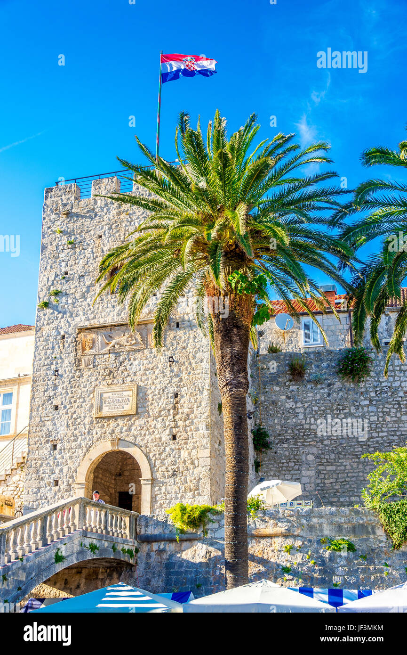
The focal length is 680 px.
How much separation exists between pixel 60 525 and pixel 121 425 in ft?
19.3

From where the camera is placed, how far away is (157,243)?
16.1 m

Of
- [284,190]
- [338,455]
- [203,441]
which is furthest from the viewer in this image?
[338,455]

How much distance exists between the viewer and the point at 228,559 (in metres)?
14.2

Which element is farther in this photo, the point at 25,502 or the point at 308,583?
the point at 25,502

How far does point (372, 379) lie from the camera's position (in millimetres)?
24000

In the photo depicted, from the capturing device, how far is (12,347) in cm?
2731

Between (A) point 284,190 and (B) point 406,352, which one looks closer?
(A) point 284,190

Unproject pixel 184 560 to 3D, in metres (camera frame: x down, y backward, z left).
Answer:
(5.75, -16.91, 0.47)

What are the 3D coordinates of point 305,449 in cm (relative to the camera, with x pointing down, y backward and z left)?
(425, -2378, -354)

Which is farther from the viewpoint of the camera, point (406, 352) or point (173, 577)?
point (406, 352)

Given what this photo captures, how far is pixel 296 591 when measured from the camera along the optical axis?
1228 centimetres

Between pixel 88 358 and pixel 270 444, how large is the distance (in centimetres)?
718

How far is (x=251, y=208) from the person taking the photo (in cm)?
1490

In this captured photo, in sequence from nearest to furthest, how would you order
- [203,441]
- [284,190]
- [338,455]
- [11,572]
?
[11,572], [284,190], [203,441], [338,455]

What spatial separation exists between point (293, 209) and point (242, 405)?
4.36m

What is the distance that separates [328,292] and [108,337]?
10.5m

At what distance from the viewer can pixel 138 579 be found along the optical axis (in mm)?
17188

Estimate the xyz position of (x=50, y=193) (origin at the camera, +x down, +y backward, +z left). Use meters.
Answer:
(-4.72, -24.17, 5.41)

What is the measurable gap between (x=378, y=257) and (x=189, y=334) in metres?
7.43

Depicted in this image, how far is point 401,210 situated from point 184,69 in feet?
33.6

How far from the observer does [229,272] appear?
15.1 meters

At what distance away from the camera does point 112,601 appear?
1148cm
